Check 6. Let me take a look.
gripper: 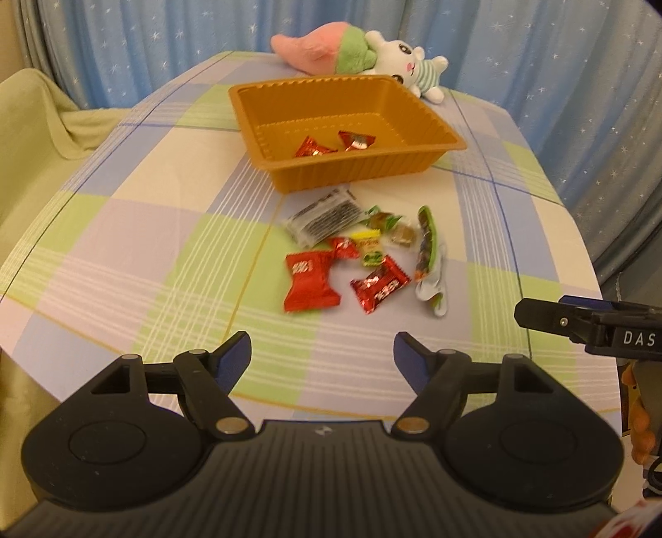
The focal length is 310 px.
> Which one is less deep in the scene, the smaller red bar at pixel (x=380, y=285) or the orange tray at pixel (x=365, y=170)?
smaller red bar
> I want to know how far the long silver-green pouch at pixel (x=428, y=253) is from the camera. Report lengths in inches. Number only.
11.2
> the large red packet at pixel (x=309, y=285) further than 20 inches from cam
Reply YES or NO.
NO
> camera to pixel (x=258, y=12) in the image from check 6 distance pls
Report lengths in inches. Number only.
24.7
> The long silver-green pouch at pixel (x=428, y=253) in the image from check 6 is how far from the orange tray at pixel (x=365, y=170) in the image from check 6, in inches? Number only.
5.3
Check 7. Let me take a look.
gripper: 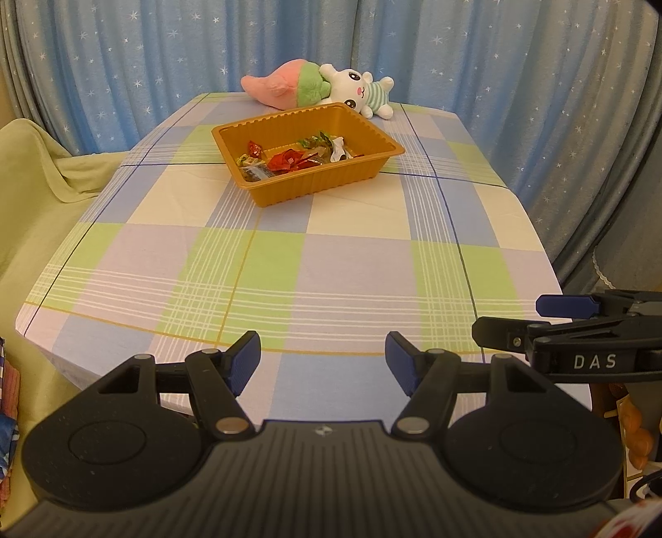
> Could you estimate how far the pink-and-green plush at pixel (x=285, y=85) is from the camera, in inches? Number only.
23.9
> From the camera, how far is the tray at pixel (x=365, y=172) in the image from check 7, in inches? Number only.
19.3
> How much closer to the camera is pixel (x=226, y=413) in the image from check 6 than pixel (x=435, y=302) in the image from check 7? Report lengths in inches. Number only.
11.4
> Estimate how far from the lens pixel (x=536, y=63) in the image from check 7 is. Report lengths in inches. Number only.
26.0
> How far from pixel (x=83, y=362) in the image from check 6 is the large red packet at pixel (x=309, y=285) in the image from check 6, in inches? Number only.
8.8
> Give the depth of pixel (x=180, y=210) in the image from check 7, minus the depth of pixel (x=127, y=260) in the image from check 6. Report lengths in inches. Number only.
6.7
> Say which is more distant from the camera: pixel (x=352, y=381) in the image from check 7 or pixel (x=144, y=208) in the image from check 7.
pixel (x=144, y=208) in the image from check 7
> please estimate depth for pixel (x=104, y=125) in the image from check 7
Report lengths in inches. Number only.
37.5
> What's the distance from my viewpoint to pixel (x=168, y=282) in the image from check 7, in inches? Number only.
14.0
